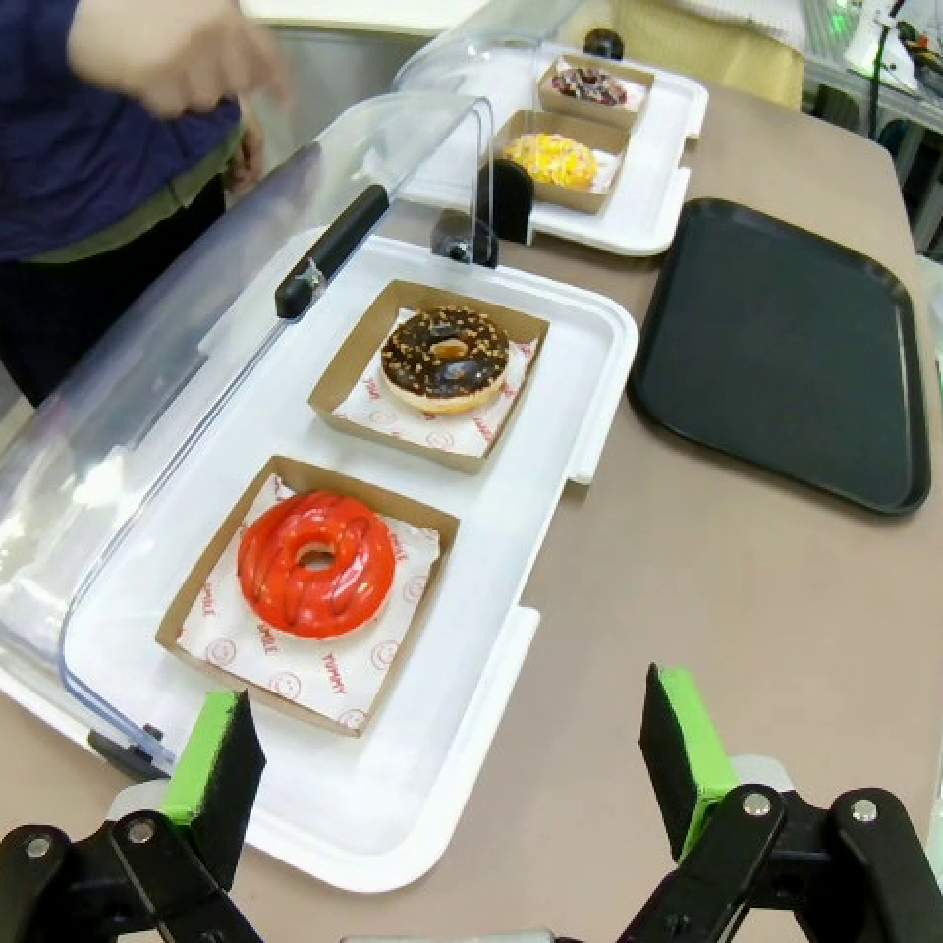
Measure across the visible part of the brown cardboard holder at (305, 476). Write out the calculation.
Physical size ≈ 13.9 cm
Edges: (213, 538), (415, 639)
Size in pixels = √((415 − 213)² + (639 − 538)²) = 226 px
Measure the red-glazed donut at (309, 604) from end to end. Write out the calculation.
Physical size ≈ 9.1 cm
Edges: (238, 564), (393, 564)
Size in pixels = 393 − 238 = 155 px
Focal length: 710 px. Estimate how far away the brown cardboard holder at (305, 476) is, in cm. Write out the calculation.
Depth = focal length × physical size ÷ size in pixels = 710 × 13.9 ÷ 226 = 43.7 cm
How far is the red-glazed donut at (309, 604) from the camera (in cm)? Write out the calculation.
Depth = focal length × physical size ÷ size in pixels = 710 × 9.1 ÷ 155 = 41.7 cm
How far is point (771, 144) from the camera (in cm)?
76.0
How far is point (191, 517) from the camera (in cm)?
46.0
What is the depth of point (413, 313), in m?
0.553
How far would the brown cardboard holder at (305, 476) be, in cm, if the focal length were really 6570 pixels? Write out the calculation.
Depth = focal length × physical size ÷ size in pixels = 6570 × 13.9 ÷ 226 = 404.1 cm
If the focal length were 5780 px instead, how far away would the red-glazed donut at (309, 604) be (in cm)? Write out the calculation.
Depth = focal length × physical size ÷ size in pixels = 5780 × 9.1 ÷ 155 = 339.3 cm
